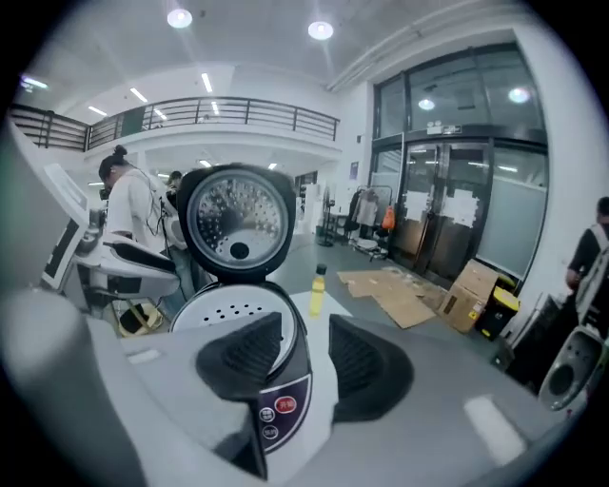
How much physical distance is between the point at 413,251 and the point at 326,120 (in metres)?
4.255

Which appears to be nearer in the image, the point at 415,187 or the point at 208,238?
the point at 208,238

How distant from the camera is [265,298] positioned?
0.297 m

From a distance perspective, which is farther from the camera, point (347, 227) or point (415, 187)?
point (347, 227)

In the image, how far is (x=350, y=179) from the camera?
139.01 inches

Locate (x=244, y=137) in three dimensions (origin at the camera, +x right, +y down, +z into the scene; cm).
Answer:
(-147.3, -253.2, 276.8)

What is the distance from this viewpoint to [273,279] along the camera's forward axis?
6.581 ft

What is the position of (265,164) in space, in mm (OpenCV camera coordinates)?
(-1619, -3220, 5187)

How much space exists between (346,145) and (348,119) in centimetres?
79.1

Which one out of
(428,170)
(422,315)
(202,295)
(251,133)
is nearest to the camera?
(202,295)

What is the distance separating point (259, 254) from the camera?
340mm

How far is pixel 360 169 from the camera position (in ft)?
10.492

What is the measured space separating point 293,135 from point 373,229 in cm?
314.4

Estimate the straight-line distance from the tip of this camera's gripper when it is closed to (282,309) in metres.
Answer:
0.203

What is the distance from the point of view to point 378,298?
5.564ft

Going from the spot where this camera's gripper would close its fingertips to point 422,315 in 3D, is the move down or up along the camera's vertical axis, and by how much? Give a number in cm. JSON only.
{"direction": "down", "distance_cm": 81.3}

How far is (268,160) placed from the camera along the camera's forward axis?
4686 mm

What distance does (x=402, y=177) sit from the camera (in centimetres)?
245.0

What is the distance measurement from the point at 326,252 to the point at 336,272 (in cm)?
85.5

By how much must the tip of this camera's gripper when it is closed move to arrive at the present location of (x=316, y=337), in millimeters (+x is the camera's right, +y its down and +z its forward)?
(39, 245, 307)

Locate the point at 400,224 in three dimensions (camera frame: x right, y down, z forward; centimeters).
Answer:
(196.3, -42.9, 268.2)

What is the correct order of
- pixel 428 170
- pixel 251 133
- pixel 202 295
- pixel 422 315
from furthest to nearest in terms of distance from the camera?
pixel 251 133
pixel 428 170
pixel 422 315
pixel 202 295

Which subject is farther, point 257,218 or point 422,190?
point 422,190

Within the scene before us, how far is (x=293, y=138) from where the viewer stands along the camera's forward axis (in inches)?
123.36

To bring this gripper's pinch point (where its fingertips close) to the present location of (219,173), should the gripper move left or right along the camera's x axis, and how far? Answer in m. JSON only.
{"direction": "left", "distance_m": 0.167}

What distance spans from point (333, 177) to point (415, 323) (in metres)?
4.229

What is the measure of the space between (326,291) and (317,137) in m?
3.829
